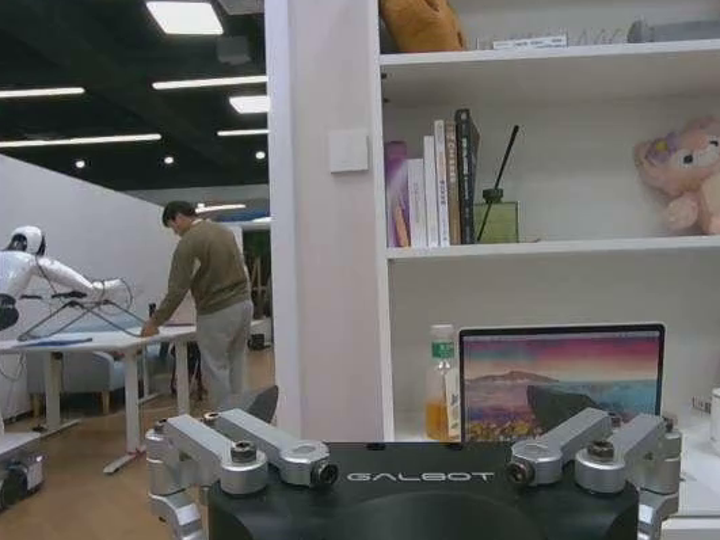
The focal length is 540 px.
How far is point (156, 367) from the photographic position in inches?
211.19

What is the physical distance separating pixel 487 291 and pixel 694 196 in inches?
18.15

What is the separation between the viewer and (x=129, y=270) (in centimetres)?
598.5

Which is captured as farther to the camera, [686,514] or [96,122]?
[96,122]

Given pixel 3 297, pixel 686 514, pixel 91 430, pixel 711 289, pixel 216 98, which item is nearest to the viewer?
pixel 686 514

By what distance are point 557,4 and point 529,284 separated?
0.622 meters

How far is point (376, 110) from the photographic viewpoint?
953mm

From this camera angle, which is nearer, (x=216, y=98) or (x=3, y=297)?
(x=3, y=297)

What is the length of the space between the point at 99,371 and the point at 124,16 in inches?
145.28

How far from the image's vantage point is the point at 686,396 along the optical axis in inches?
44.35

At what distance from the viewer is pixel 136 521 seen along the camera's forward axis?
7.974 ft

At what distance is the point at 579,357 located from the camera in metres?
0.779

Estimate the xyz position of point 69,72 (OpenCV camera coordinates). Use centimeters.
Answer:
(-327.0, -222.7, 608.6)

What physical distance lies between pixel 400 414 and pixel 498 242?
0.419 m

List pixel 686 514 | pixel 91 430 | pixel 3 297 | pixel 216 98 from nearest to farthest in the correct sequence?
pixel 686 514 < pixel 3 297 < pixel 91 430 < pixel 216 98

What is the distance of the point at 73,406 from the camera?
4786 millimetres

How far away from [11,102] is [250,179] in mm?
3398

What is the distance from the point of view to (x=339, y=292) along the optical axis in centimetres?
120.2

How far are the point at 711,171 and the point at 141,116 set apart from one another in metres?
7.045

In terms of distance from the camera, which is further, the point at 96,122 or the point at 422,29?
the point at 96,122

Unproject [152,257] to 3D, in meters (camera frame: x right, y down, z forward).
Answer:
(-2.531, -0.158, 6.578)

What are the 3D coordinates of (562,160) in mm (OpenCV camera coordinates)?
(444, -240, 1159)

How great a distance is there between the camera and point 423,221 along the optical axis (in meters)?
0.997
